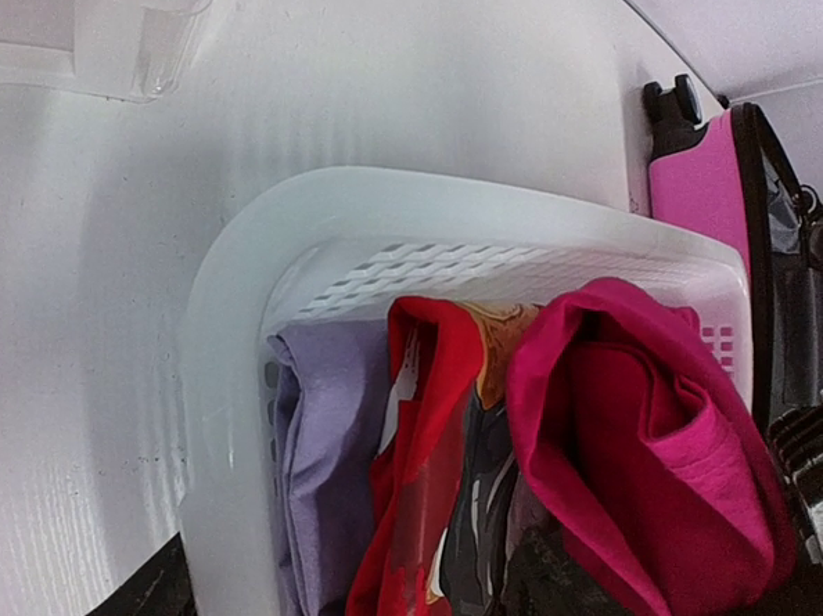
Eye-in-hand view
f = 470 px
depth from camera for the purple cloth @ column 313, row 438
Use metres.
0.150
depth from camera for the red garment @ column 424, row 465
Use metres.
0.144
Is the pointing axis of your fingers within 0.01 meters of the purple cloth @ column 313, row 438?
Nope.
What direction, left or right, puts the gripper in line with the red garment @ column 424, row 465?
right
